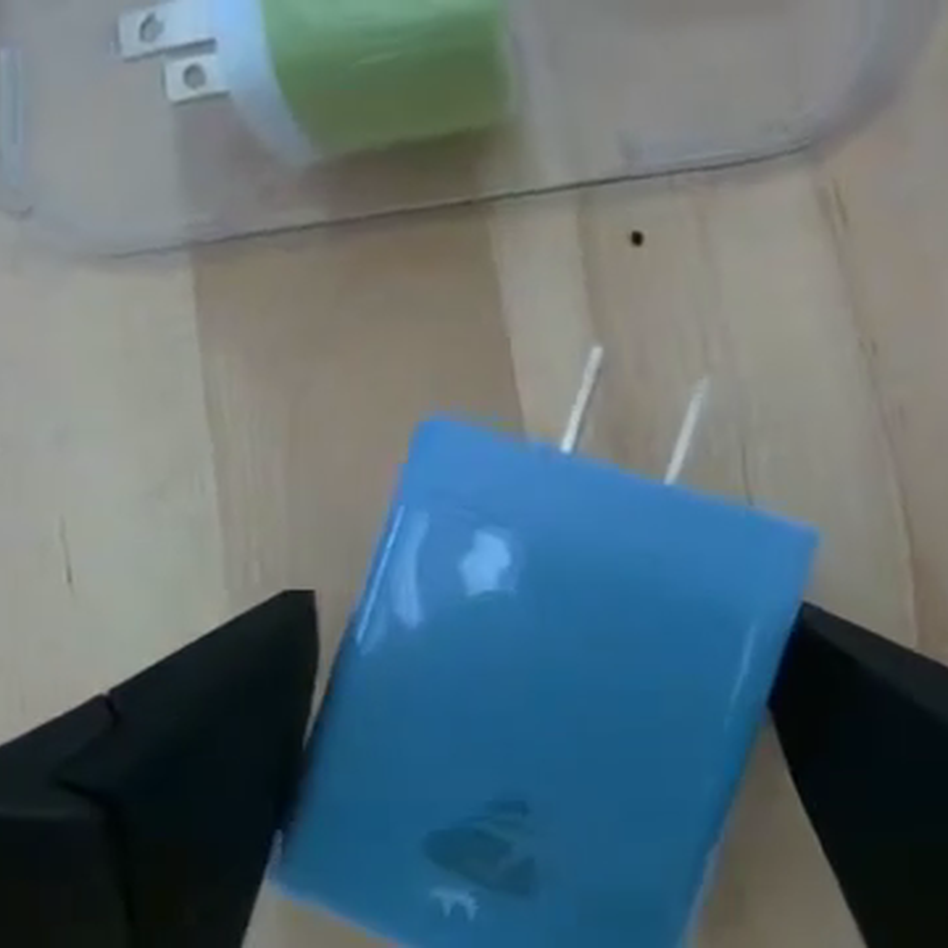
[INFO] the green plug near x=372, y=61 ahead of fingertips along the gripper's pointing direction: 1.8 centimeters
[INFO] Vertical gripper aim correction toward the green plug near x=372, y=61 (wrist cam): up
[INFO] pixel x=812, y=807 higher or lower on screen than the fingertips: lower
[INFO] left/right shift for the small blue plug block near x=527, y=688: 0.3 centimeters left
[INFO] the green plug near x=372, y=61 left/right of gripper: left
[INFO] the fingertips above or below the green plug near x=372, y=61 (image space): below
